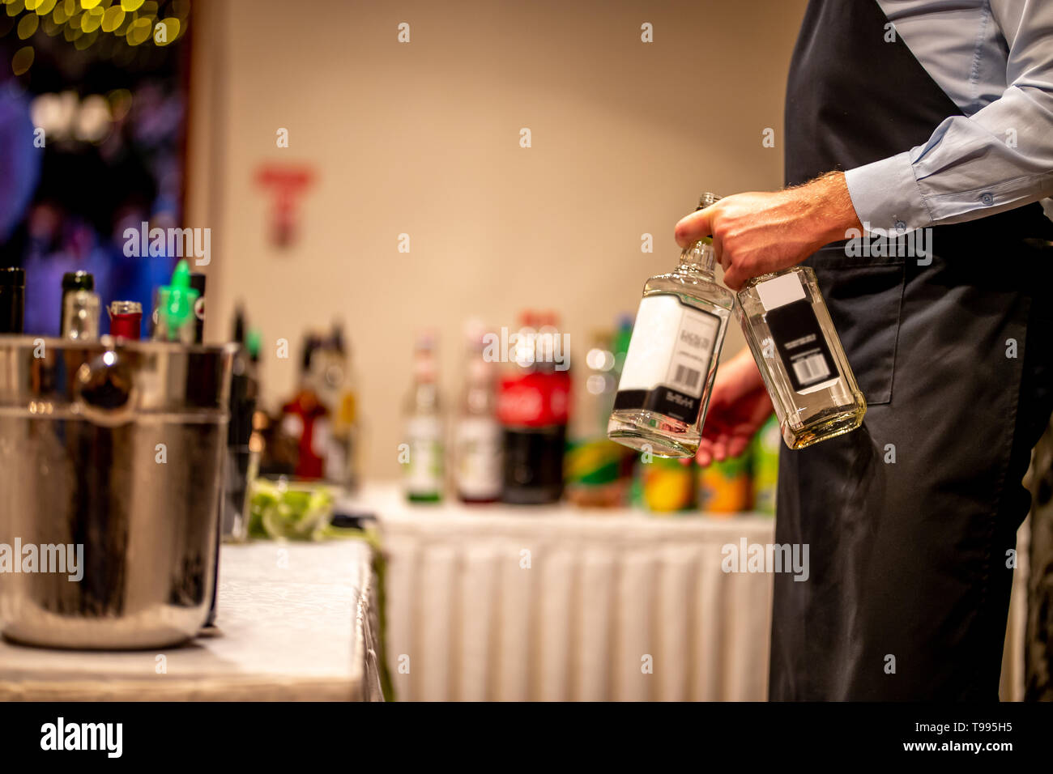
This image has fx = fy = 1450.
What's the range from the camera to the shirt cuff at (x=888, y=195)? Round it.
136 cm.
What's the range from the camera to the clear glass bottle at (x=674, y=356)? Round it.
136 cm.
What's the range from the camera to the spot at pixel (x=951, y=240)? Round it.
142 cm.
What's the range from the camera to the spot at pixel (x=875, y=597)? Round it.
142 cm.
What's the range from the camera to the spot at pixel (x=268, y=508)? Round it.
179 cm.
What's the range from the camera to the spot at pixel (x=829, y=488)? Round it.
148 cm.
